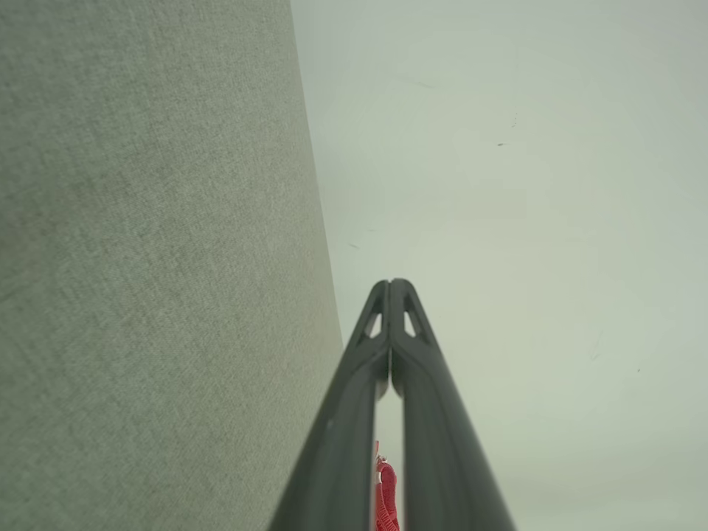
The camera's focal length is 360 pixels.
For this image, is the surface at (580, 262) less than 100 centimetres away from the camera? yes
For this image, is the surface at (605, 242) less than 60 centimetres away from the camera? yes
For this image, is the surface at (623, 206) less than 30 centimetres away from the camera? no
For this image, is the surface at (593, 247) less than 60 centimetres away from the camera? yes
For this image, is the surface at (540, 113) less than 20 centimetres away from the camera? no
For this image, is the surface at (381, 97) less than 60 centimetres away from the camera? yes
